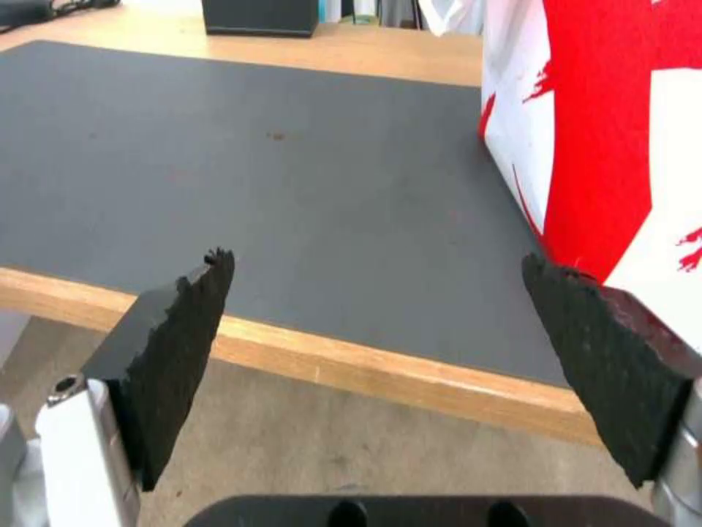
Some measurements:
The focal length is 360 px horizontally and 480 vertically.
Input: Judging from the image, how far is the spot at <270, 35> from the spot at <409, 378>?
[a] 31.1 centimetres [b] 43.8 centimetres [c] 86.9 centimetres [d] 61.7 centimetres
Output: d
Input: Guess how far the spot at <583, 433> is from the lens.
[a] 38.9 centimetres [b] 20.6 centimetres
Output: b
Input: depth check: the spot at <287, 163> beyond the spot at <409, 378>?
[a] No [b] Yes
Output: b
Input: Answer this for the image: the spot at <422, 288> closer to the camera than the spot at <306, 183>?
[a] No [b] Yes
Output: b
